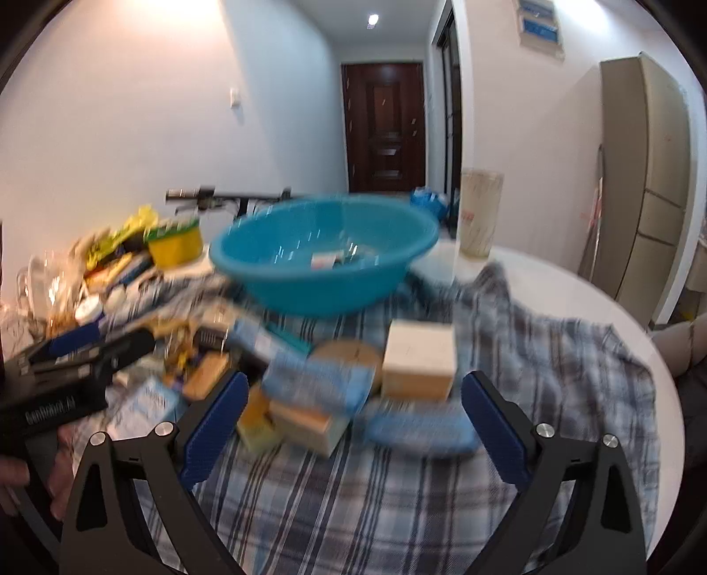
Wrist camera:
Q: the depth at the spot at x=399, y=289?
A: 40 cm
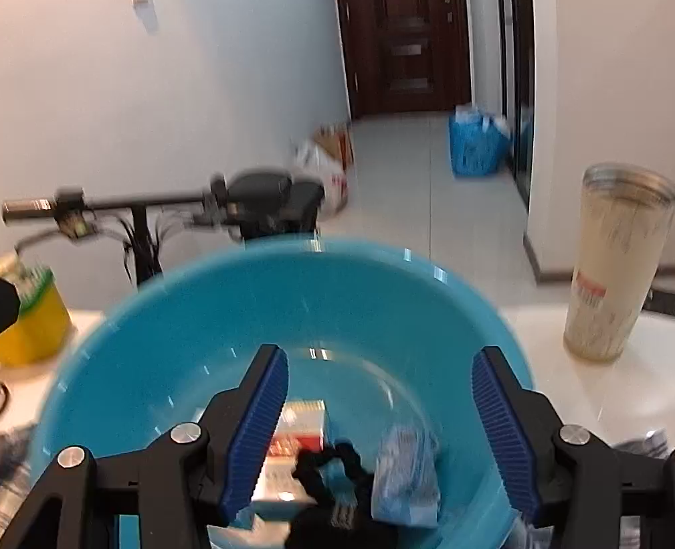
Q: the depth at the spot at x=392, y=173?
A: 271 cm
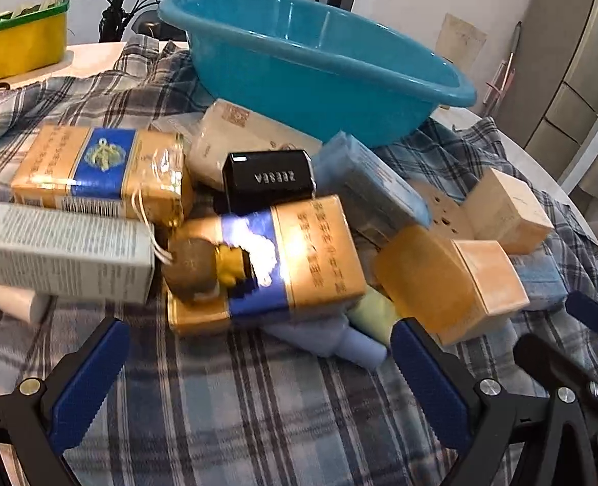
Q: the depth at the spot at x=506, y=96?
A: 142 cm
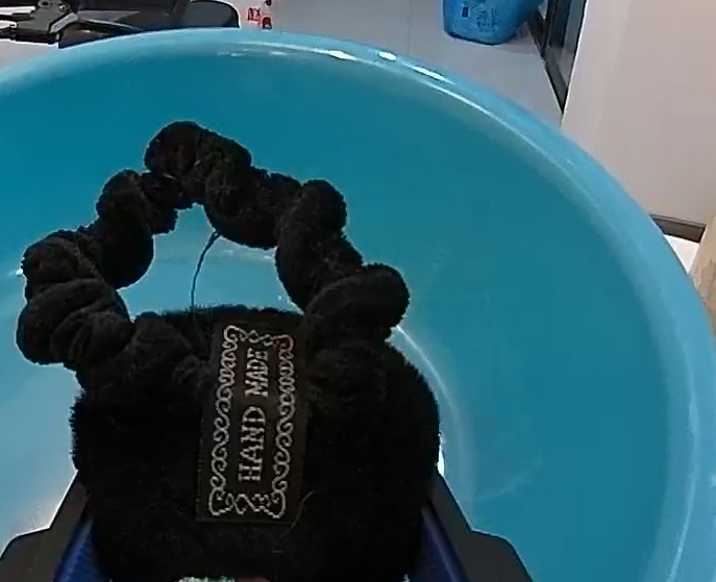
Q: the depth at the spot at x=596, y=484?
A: 16 cm
